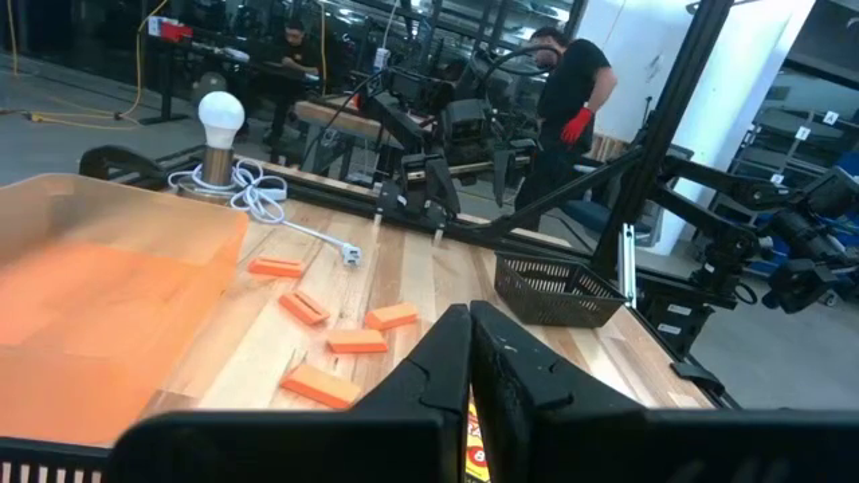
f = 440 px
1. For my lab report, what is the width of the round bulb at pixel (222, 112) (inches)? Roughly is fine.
It's about 2 in across.
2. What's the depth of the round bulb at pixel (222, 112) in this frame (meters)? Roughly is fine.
I'd estimate 0.59 m.
